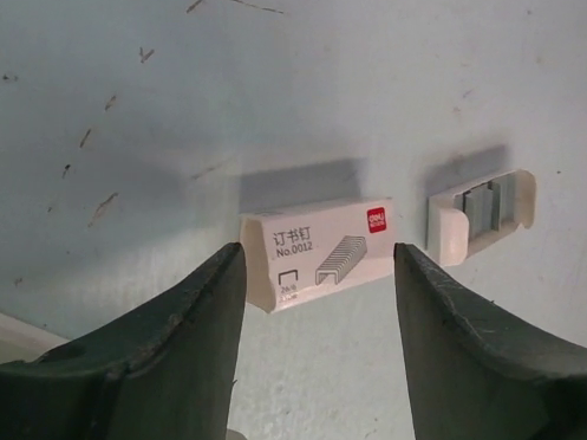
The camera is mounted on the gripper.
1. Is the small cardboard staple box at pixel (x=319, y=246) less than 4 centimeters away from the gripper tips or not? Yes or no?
yes
